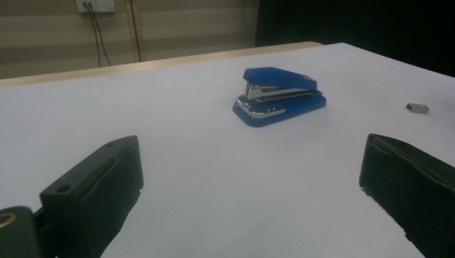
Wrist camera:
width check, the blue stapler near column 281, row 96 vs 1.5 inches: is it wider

Yes

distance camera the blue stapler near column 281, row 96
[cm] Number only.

30.3

